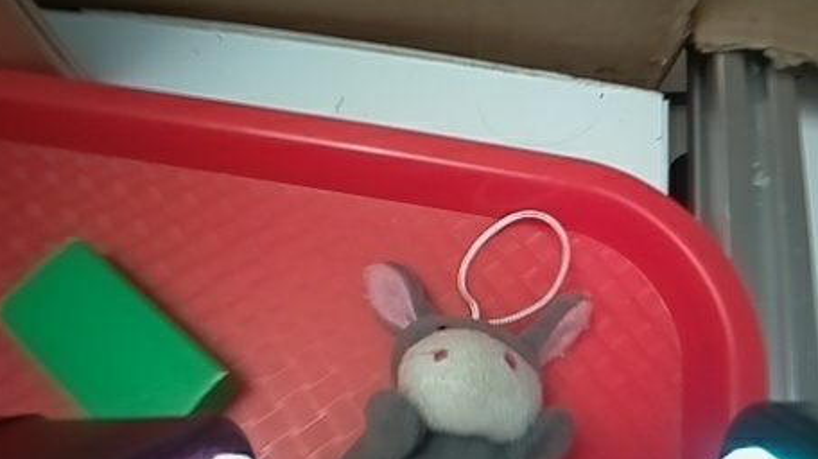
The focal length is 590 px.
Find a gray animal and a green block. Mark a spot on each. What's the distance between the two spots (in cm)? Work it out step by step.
Gray animal: pixel (451, 452), depth ≈ 13.0 cm
Green block: pixel (128, 363), depth ≈ 14.6 cm
Gap across the image ≈ 8.4 cm
Depth gap = 14.6 - 13.0 = 1.6 cm
Total distance = sqrt(gap across the image^2 + depth gap^2) = sqrt(8.4^2 + 1.6^2) = 8.6 cm
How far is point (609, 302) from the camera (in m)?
0.18
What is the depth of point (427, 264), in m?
0.18
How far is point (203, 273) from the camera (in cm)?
17.1
